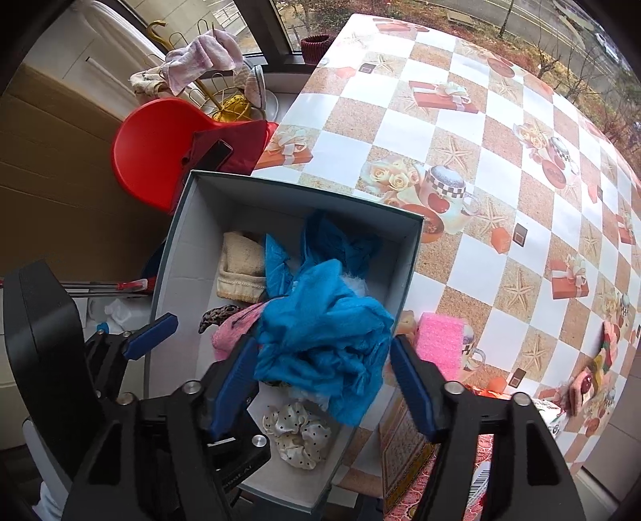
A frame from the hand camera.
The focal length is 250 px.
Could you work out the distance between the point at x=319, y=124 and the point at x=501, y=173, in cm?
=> roughly 24.3 cm
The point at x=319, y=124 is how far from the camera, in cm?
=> roughly 27.5 cm
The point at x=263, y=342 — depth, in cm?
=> roughly 15.4 cm
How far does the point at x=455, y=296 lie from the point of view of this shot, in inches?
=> roughly 9.5 in
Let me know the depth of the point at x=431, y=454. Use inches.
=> roughly 4.1 in
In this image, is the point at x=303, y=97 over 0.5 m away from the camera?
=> no
